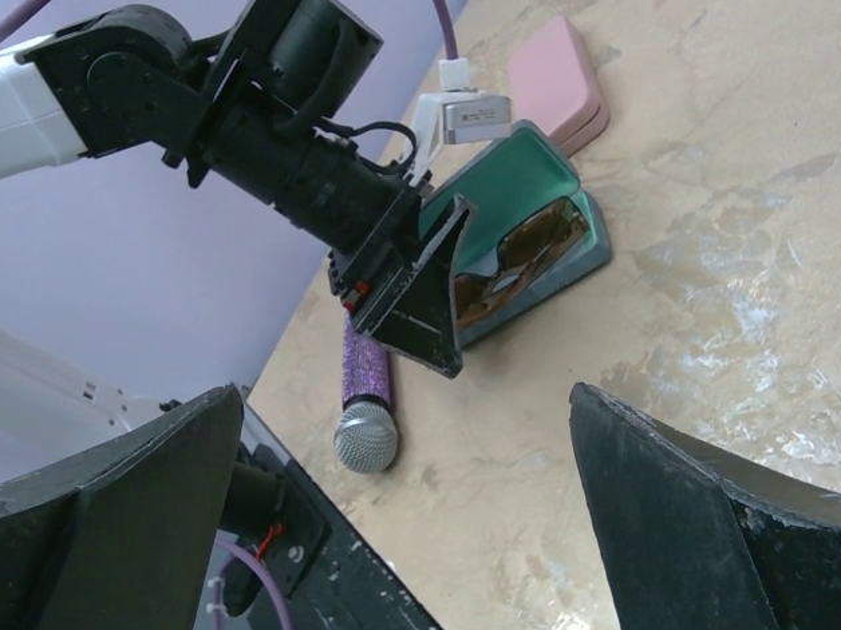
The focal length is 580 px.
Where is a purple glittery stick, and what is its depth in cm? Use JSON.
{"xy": [368, 388], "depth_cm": 48.4}
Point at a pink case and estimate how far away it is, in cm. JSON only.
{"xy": [559, 99], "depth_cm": 46.9}
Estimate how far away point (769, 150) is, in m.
0.335
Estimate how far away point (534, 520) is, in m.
0.345
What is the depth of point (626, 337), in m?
0.353
